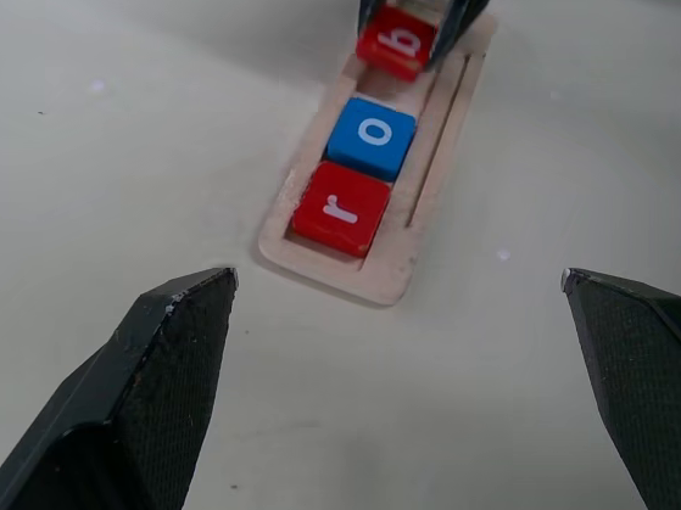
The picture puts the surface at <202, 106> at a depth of 0.209 m.
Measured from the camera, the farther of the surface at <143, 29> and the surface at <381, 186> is the surface at <143, 29>.
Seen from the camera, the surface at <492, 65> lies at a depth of 0.229 m.
